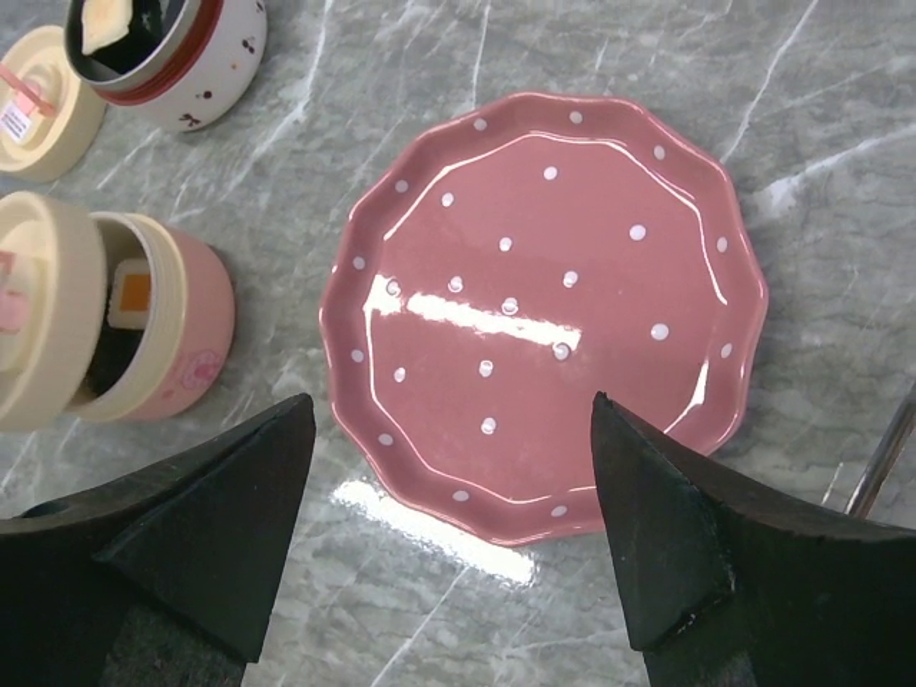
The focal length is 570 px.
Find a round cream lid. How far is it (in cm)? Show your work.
Pixel: (52, 251)
Opposite edges: (53, 201), (53, 418)
Span in the image = 418 − 201 = 217 px
Real span ≈ 10.0 cm
Distance = focal length × real span ÷ span in the image = 570 × 10.0 ÷ 217 = 26.3 cm
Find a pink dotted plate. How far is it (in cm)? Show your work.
Pixel: (548, 254)
Opposite edges: (357, 441), (728, 179)
Span in the image = √((728 − 357)² + (441 − 179)²) = 454 px
Real span ≈ 19.1 cm
Distance = focal length × real span ÷ span in the image = 570 × 19.1 ÷ 454 = 24.0 cm
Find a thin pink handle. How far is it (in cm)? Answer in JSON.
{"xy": [46, 108], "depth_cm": 40.2}
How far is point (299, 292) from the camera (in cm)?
31.5
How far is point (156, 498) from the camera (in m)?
0.081
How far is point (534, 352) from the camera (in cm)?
24.9
